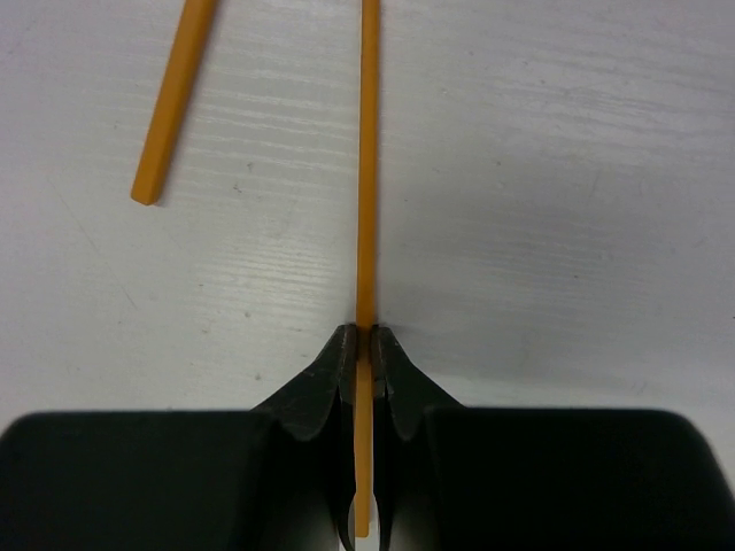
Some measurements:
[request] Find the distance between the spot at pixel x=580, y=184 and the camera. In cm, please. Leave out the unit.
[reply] 12.6
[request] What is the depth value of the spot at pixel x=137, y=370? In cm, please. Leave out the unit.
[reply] 16.4
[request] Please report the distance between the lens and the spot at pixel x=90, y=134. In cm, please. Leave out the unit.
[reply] 13.3
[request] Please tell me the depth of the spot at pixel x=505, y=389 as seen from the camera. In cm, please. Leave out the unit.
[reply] 15.3
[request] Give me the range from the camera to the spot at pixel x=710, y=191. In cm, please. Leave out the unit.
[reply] 12.3
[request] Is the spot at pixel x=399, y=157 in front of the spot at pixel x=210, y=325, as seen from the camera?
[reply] yes
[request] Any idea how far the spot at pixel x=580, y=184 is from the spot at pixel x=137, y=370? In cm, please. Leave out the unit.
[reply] 16.0
